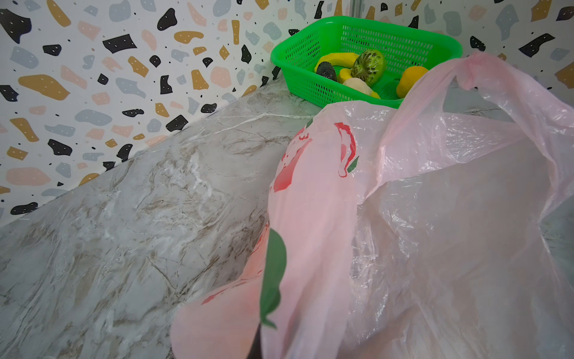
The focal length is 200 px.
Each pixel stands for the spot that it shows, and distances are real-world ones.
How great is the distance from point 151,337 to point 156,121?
45.5 cm

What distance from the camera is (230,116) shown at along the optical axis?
1.769 feet

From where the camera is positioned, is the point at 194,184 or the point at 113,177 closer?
the point at 194,184

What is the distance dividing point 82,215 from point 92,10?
36.8 cm

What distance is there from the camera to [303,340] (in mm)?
82

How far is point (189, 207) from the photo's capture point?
1.311ft

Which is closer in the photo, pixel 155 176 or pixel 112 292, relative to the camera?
pixel 112 292

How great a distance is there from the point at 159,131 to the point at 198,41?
0.235 meters

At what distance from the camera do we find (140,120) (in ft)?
1.642

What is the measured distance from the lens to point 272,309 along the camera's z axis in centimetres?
7.8

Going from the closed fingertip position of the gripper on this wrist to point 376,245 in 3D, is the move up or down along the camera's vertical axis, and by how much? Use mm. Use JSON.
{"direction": "down", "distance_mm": 27}

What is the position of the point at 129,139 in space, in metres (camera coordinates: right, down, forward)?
(-0.392, -0.113, 0.509)

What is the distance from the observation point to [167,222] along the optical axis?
388mm

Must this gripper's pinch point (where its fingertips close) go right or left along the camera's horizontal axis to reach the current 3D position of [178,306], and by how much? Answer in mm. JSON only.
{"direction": "left", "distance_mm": 161}

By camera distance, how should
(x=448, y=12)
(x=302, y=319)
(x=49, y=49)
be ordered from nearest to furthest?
1. (x=302, y=319)
2. (x=49, y=49)
3. (x=448, y=12)

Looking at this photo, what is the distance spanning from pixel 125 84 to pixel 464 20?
797mm

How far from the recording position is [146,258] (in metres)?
0.354

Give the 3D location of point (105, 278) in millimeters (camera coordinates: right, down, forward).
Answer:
(-307, 147, 346)

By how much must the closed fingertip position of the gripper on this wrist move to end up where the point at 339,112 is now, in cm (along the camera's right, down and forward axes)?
(5.4, -11.7, 9.9)

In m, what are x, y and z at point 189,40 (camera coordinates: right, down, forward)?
(-0.221, -0.320, 0.469)

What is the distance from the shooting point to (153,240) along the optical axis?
37.1 centimetres

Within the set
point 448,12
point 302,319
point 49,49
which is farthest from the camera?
point 448,12

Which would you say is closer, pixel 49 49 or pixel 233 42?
pixel 49 49

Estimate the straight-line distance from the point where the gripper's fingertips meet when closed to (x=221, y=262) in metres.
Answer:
0.266

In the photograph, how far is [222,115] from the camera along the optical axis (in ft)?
1.792

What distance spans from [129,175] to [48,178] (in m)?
0.173

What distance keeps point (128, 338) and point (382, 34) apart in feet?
2.517
